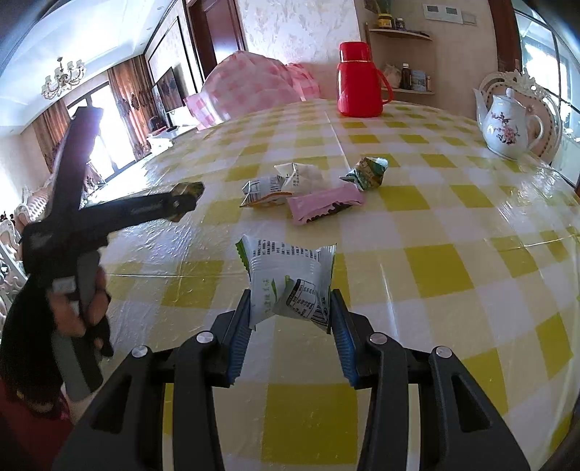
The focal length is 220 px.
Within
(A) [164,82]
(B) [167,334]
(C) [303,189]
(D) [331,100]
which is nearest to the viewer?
(B) [167,334]

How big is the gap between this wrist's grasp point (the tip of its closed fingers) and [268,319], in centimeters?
4.4

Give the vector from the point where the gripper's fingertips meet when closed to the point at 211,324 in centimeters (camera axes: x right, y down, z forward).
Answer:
(-6.6, 3.1, 3.5)

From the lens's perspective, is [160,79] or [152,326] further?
[160,79]

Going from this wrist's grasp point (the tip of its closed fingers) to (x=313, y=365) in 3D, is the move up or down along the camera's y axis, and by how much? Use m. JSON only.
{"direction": "down", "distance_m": 0.046}

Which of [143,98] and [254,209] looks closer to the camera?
[254,209]

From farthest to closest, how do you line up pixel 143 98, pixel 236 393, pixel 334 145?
1. pixel 143 98
2. pixel 334 145
3. pixel 236 393

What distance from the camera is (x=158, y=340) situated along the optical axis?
0.155 meters

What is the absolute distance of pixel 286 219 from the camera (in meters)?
0.248

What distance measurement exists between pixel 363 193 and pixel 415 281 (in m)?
0.137

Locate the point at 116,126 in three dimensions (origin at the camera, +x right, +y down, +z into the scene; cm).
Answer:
(-387.3, -253.2, 330.1)

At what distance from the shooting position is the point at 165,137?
2804mm

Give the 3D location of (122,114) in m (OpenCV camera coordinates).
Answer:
(-3.732, -2.808, 3.273)

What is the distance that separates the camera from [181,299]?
0.186 meters

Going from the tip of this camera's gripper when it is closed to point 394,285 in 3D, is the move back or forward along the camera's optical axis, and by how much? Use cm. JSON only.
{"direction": "forward", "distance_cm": 3.5}

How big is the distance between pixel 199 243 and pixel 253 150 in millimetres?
278

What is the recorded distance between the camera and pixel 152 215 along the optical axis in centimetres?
13.6

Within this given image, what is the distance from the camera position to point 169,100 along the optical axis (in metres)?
2.902

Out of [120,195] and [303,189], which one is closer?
[303,189]

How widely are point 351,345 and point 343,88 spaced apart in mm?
665

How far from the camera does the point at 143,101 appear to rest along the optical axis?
345.8 cm

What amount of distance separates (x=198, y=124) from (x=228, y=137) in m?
0.762

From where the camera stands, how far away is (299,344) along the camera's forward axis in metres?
0.143

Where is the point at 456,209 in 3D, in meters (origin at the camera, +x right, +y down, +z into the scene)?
(0.202, -0.038, 0.215)

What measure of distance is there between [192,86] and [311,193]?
10.231ft

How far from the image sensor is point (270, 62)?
40.76 inches

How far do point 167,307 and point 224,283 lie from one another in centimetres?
6.2
